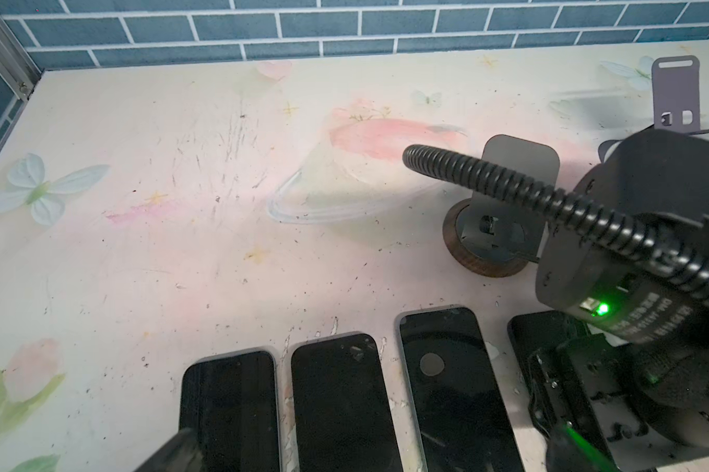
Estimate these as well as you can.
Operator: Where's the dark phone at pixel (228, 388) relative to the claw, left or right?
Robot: left
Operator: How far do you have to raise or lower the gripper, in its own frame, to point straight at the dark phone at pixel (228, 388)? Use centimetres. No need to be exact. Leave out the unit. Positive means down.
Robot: 13
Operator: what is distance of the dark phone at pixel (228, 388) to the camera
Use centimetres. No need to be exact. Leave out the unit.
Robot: 27
